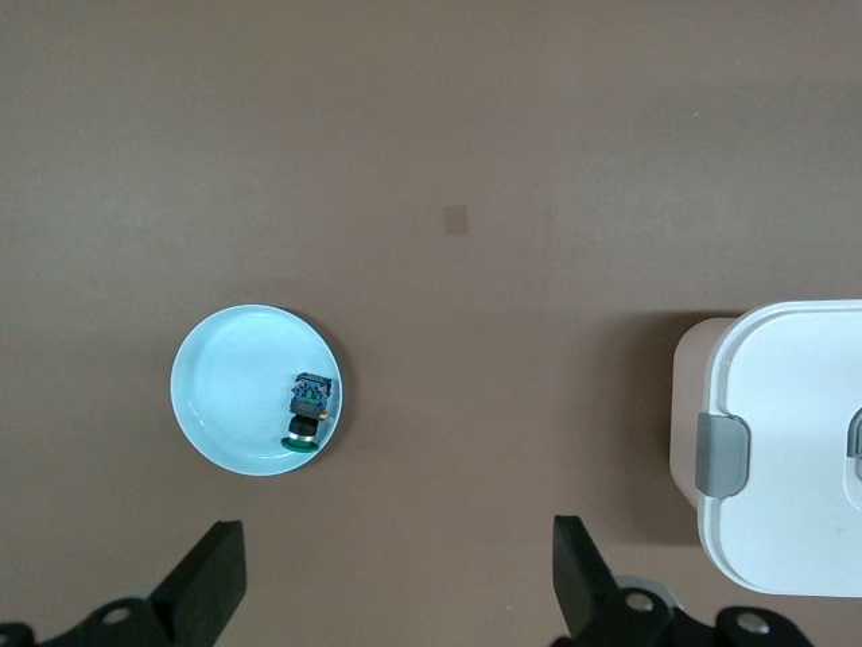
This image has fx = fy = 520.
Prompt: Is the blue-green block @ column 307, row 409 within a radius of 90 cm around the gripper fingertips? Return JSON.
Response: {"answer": true}

